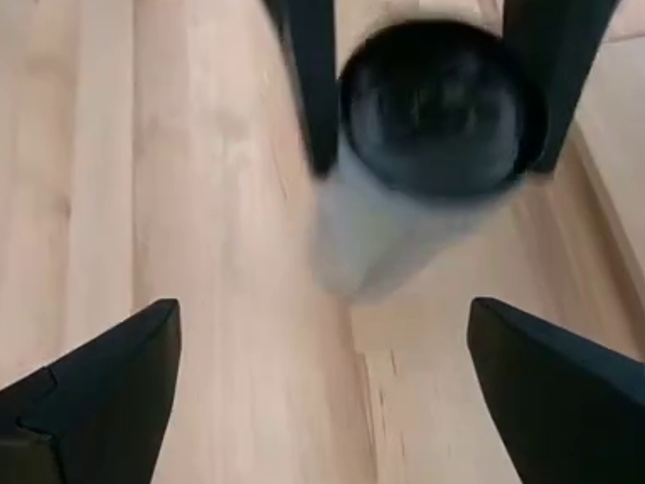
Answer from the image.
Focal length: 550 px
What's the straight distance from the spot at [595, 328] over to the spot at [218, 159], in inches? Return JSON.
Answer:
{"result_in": 10.5}
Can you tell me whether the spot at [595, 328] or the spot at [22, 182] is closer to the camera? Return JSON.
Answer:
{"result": "spot at [595, 328]"}
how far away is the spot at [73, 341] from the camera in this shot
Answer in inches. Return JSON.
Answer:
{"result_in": 13.5}
